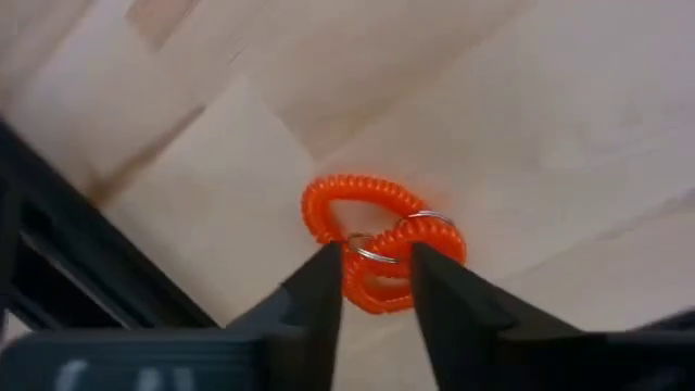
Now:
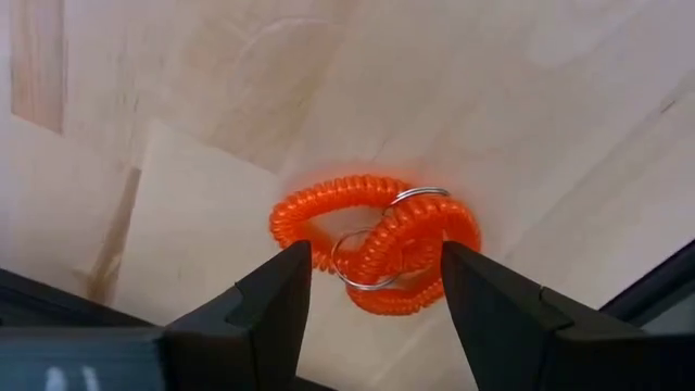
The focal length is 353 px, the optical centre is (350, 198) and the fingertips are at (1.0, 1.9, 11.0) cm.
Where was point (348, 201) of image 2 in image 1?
[372, 198]
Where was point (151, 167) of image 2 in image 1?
[215, 111]
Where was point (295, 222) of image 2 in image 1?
[321, 200]
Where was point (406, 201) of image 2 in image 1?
[417, 218]
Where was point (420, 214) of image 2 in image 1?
[424, 232]
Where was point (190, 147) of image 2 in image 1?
[259, 111]
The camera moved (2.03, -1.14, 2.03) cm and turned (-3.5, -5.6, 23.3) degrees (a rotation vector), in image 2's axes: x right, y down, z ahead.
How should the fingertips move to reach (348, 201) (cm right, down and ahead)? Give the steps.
In image 1: (372, 198)
Lens distortion: small
Corrected for the turn = (372, 198) rotated by (3.5, 5.6, -23.3) degrees = (400, 161)
Parallax in x = 400 − 348 = 52 px
Pixels from centre = 400 − 350 = 50 px
Depth = (focal length × move right − pixels from centre × move ahead) ÷ parallax = (353 × 2.03 − 50 × 2.03) ÷ 52 = (716.59 − 101.5) ÷ 52 = 615.09 ÷ 52 = 11.8 cm
Right of the camera = (x − centre x) × depth ÷ focal length = (348 − 350) × 11.8 ÷ 353 = -0.1 cm
Down from the camera = (y − centre y) × depth ÷ focal length = (201 − 198) × 11.8 ÷ 353 = 0.1 cm
From the fingertips = (right, down, depth) − fingertips = (-0.1, 0.1, 11.8) − (1.0, 1.9, 11.0) = (-1.1, -1.8, 0.8) cm
Would closing now pinch that exact spot? maybe
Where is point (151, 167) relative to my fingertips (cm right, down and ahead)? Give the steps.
In image 1: (215, 111)
Lens distortion: small
Corrected for the turn = (215, 111) rotated by (3.5, 5.6, -23.3) degrees = (224, 145)
Parallax in x = 224 − 151 = 73 px
Pixels from centre = 224 − 350 = -126 px
Depth = (focal length × move right − pixels from centre × move ahead) ÷ parallax = (353 × 2.03 − (-126) × 2.03) ÷ 73 = (716.59 − (-255.78)) ÷ 73 = 972.37 ÷ 73 = 13.3 cm
Right of the camera = (x − centre x) × depth ÷ focal length = (151 − 350) × 13.3 ÷ 353 = -7.5 cm
Down from the camera = (y − centre y) × depth ÷ focal length = (167 − 198) × 13.3 ÷ 353 = -1.2 cm
From the fingertips = (right, down, depth) − fingertips = (-7.5, -1.2, 13.3) − (1.0, 1.9, 11.0) = (-8.5, -3.1, 2.3) cm
Would closing now pinch that exact spot? no
